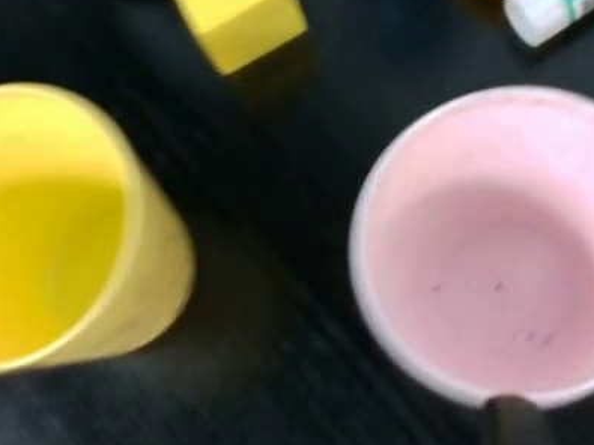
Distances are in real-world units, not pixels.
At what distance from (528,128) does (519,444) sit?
0.638ft

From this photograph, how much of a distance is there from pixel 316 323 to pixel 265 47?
0.380 ft

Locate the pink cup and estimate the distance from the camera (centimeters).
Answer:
(521, 242), 31.7 centimeters

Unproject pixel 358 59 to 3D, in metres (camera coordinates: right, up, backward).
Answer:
(0.025, 0.067, -0.371)

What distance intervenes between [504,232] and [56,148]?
156 millimetres

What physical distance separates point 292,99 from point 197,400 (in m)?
0.125

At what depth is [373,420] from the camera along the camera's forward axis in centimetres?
33.1

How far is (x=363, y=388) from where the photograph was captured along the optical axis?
0.334 m

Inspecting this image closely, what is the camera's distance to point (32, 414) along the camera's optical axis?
1.146 feet

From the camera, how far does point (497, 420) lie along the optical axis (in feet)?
0.344

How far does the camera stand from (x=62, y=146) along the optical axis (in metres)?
0.307

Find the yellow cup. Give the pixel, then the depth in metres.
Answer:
(2, 236), 0.322 metres

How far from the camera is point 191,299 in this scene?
1.154ft

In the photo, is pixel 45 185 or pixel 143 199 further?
pixel 45 185

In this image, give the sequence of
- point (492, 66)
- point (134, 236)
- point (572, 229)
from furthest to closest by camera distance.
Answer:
point (492, 66), point (572, 229), point (134, 236)

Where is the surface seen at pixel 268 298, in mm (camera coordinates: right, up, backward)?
(-11, -29, -348)

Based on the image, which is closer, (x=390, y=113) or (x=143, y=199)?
(x=143, y=199)

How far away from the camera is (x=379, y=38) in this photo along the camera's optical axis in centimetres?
37.3

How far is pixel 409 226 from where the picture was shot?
29.3 cm
